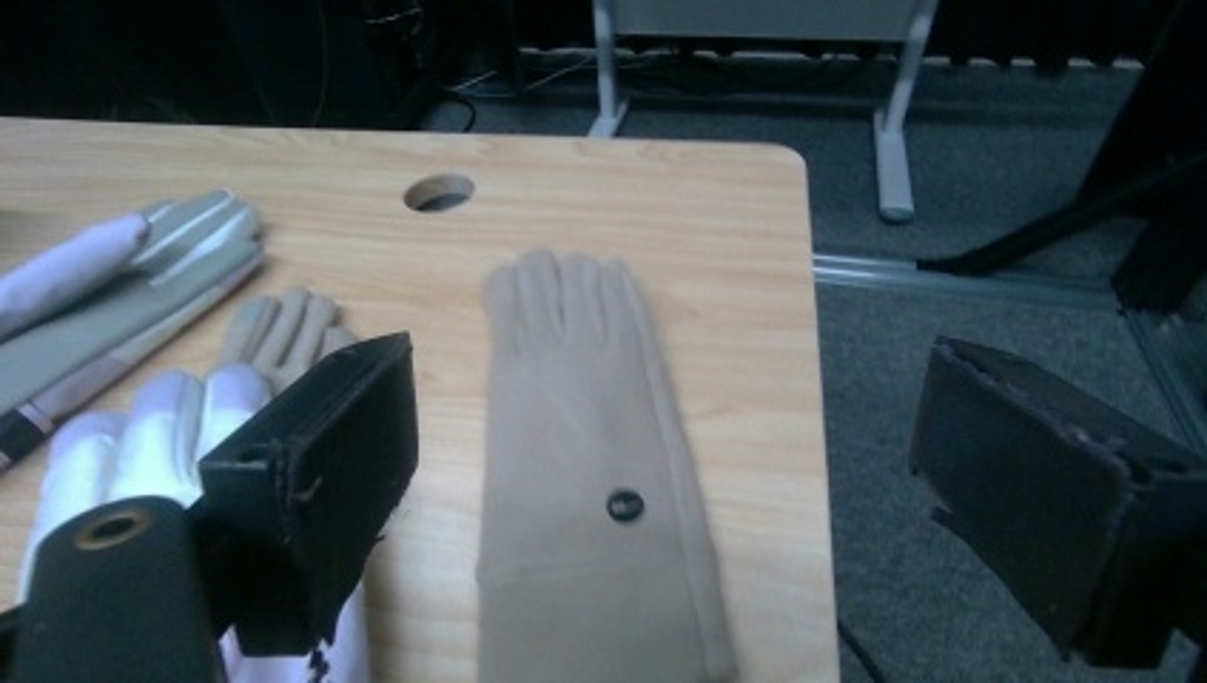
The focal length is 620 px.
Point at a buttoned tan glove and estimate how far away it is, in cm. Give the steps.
Location: (593, 470)
Endpoints: (485, 466), (693, 466)
Span in the image = 693 − 485 = 208 px
Actual span ≈ 8.7 cm
Distance from the camera = focal length × actual span / span in the image = 620 × 8.7 / 208 = 25.9 cm
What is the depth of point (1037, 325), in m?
1.164
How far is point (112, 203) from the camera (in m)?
0.453
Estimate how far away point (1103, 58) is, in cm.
186.0
